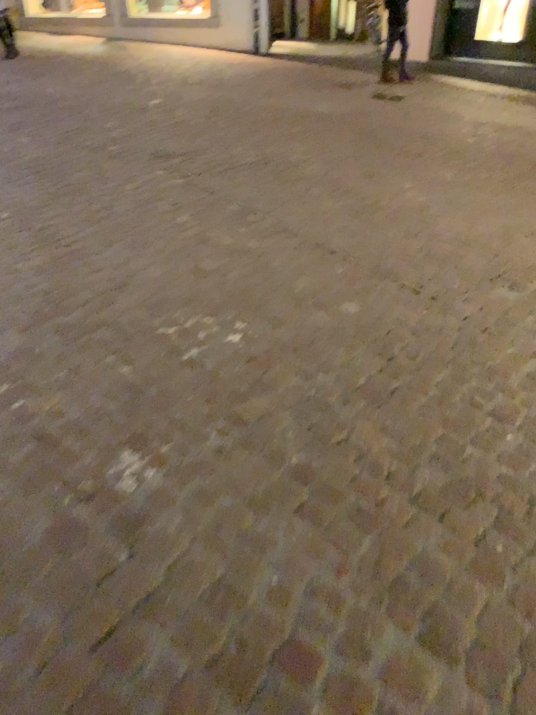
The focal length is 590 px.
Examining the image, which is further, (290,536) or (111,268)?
(111,268)

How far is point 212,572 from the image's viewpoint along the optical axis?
57.8 inches

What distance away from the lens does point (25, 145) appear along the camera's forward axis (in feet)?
16.0

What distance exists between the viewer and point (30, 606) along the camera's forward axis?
4.42 ft

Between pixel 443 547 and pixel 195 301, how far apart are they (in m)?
1.61

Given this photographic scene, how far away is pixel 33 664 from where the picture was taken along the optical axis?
4.05ft

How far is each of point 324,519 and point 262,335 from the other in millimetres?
1059

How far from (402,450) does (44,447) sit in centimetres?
115

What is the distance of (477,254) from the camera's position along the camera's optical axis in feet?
12.3

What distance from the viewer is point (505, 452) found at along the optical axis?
2016 millimetres

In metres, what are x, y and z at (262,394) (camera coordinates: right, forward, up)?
(-0.02, 2.17, -0.16)

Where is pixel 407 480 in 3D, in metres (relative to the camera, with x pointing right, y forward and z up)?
(0.44, 1.84, -0.41)

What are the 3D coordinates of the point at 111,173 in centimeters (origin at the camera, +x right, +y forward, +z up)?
(-116, 439, 131)

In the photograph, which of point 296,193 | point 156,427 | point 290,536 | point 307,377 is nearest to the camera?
point 290,536

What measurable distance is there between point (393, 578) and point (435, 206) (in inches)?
142

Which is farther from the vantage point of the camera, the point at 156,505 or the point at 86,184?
the point at 86,184

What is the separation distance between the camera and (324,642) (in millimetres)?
1329

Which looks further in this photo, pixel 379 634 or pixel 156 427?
pixel 156 427

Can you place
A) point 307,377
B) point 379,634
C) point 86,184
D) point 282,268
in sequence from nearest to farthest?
point 379,634 < point 307,377 < point 282,268 < point 86,184

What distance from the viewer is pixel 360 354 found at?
249 centimetres

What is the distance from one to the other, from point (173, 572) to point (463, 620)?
0.72m

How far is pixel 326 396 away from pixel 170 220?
1943 millimetres

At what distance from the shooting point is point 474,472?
1.91 metres
